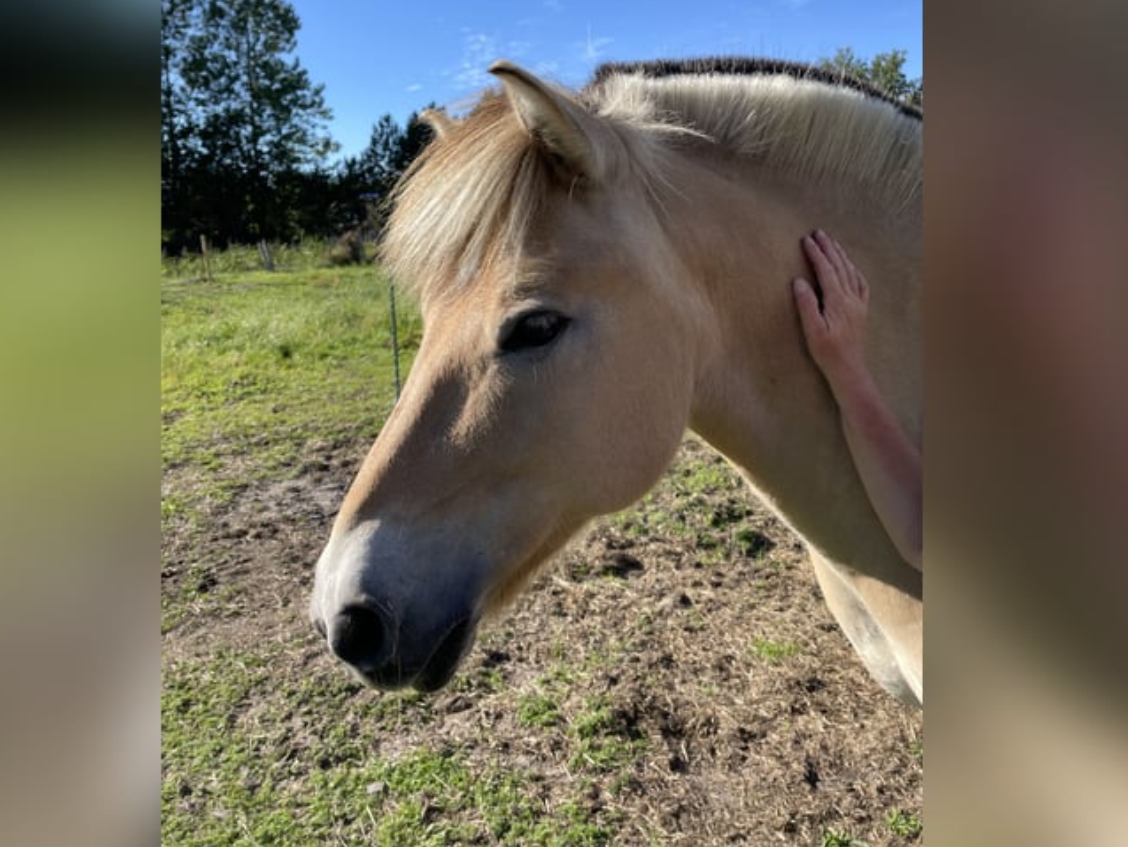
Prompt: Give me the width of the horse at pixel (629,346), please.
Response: 65.8 cm

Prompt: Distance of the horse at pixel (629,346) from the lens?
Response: 80.6 cm

